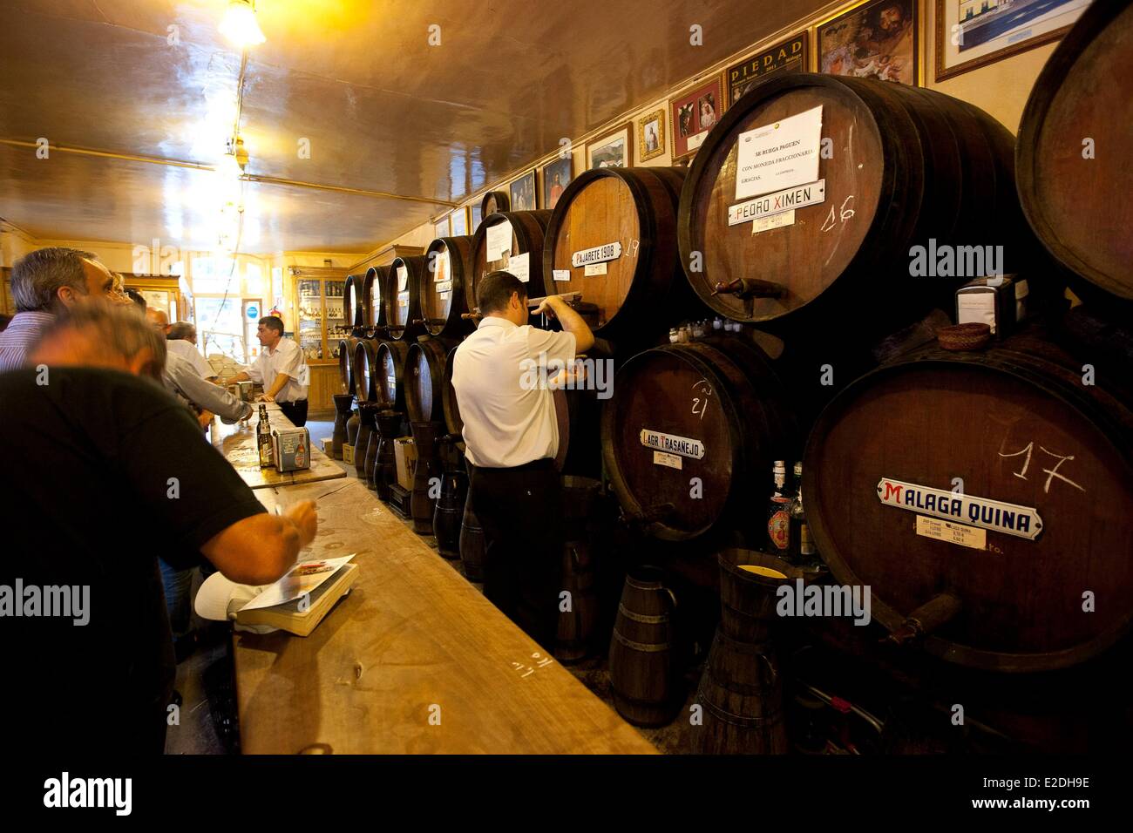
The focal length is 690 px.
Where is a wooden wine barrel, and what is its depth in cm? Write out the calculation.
Pixel: (854, 210)
Edge pixels: (681, 240), (1011, 176)
Apparent size = √((1011 - 681)² + (240 - 176)²) = 336 px
Real size ≈ 91.4 cm
Distance = focal length × real size / apparent size = 690 × 91.4 / 336 = 187.7 cm
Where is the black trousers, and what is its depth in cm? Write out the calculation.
Pixel: (522, 543)
Edge pixels: (513, 468), (539, 643)
Apparent size = √((539 - 513)² + (643 - 468)²) = 177 px
Real size ≈ 72.9 cm
Distance = focal length × real size / apparent size = 690 × 72.9 / 177 = 284.2 cm
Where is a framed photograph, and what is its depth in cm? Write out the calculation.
Pixel: (695, 117)
Edge pixels: (673, 160), (717, 77)
Apparent size = √((717 - 673)² + (160 - 77)²) = 94 px
Real size ≈ 46.4 cm
Distance = focal length × real size / apparent size = 690 × 46.4 / 94 = 340.6 cm
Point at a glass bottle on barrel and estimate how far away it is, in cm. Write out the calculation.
Pixel: (799, 526)
Edge pixels: (796, 463), (801, 565)
Apparent size = √((801 - 796)² + (565 - 463)²) = 102 px
Real size ≈ 31.4 cm
Distance = focal length × real size / apparent size = 690 × 31.4 / 102 = 212.4 cm
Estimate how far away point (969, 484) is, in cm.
163.3
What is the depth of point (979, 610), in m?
1.636
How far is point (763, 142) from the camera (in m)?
2.046
